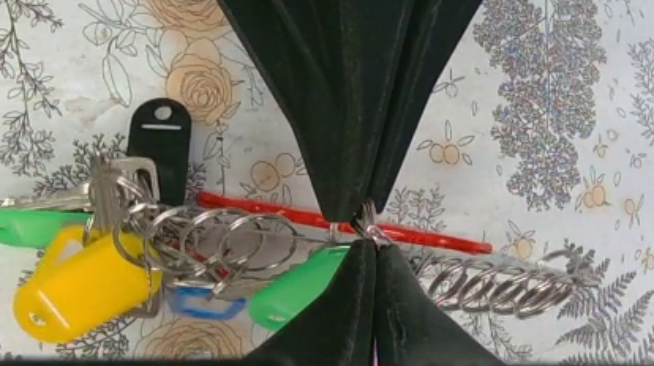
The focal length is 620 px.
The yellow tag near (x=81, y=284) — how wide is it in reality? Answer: Around 1.1 in, I'd say.
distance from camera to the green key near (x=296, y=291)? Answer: Approximately 6.6 in.
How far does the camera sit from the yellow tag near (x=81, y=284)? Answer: I'd estimate 6.8 in.
